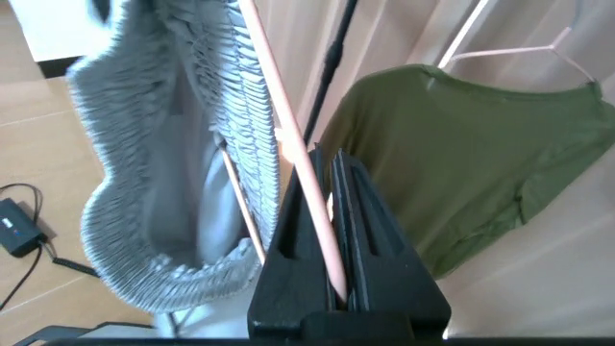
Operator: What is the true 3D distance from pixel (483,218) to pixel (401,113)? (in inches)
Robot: Roughly 10.7 in
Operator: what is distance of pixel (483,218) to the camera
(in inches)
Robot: Roughly 22.2 in
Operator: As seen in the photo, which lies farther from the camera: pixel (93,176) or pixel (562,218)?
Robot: Pixel (93,176)
